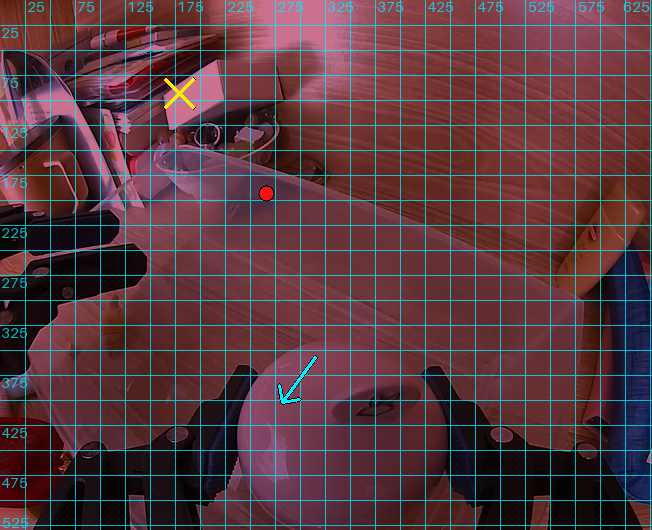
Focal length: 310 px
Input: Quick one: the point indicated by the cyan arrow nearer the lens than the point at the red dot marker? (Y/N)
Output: Y
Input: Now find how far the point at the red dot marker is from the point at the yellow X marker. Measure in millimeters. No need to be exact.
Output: 128mm
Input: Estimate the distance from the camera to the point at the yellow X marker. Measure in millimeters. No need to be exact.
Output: 202mm
